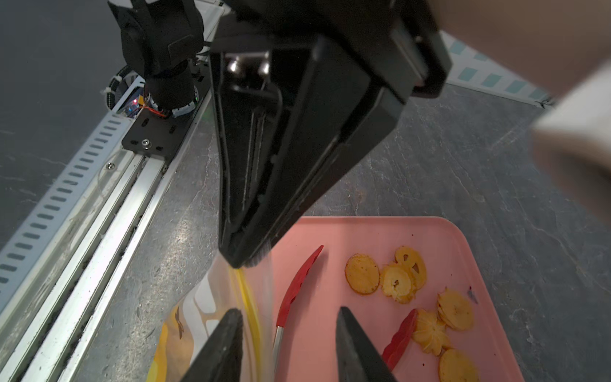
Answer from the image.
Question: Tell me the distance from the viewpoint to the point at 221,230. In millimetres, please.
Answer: 102 millimetres

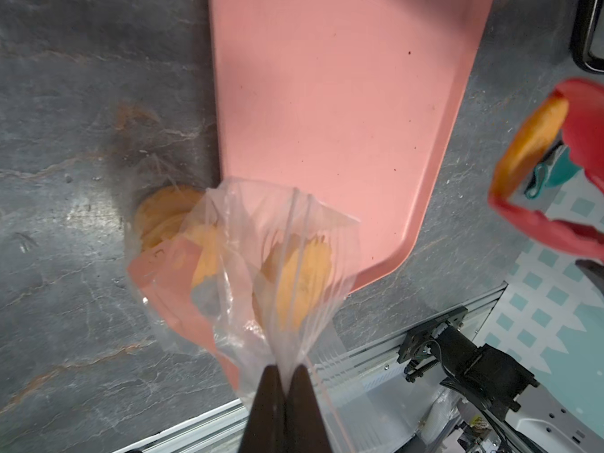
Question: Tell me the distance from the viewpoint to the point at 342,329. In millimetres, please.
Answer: 373 millimetres

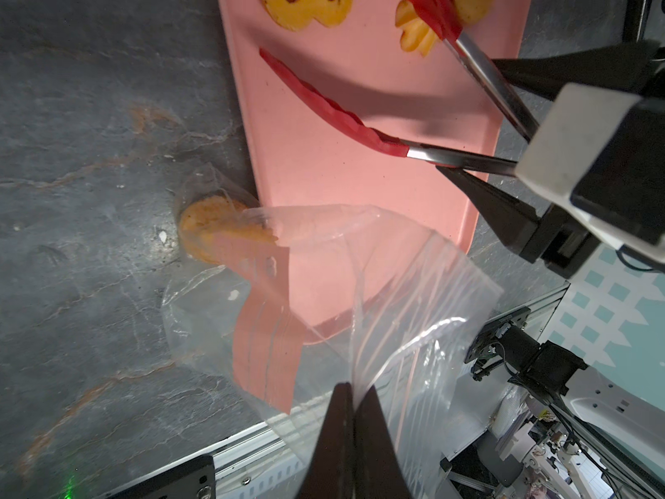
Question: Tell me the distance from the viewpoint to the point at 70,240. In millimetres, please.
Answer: 143 millimetres

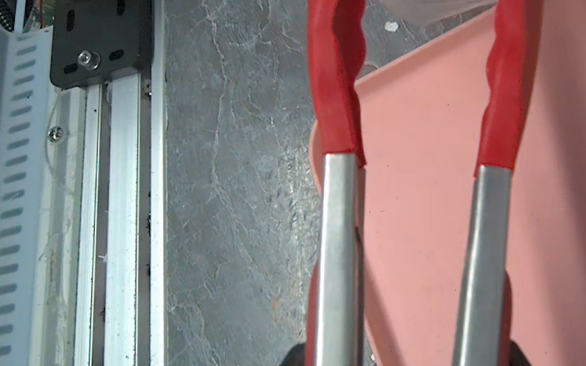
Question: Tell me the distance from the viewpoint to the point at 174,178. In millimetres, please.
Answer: 290 millimetres

